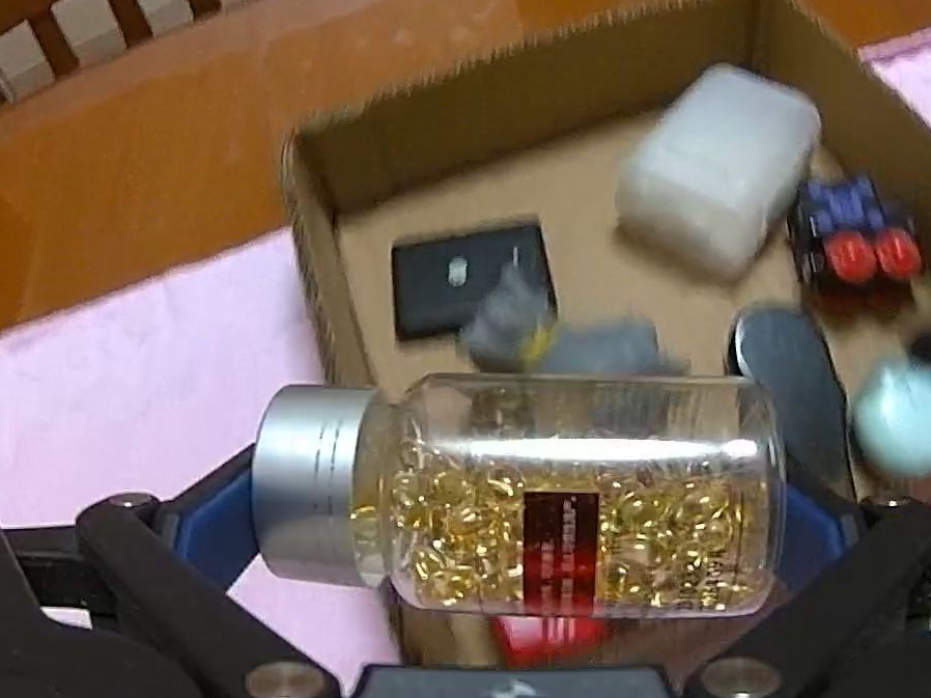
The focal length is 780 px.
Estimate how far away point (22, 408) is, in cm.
33.5
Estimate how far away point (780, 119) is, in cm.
31.4
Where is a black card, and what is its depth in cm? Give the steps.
Position in the image: (444, 279)
Opposite edges: (392, 294), (548, 266)
Span in pixels = √((548 − 392)² + (294 − 266)²) = 158 px
Actual span ≈ 6.7 cm
Distance = focal length × actual span ÷ span in pixels = 780 × 6.7 ÷ 158 = 33.1 cm
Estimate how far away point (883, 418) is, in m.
0.25
